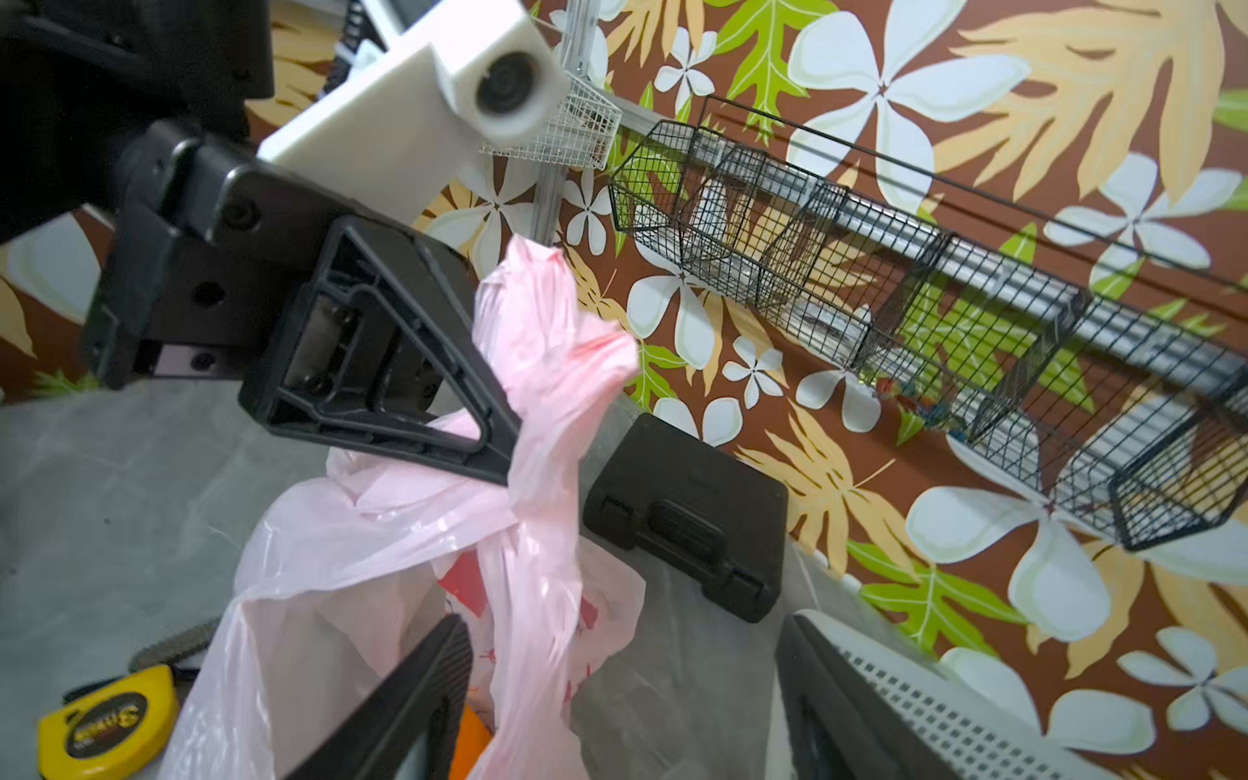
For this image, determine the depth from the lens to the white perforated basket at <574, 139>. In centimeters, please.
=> Its depth is about 61.5 centimeters.
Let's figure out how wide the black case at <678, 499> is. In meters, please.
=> About 0.225 meters.
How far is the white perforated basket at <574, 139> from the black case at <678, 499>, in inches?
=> 18.8 inches
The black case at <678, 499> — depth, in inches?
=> The camera is 20.5 inches from the black case at <678, 499>.
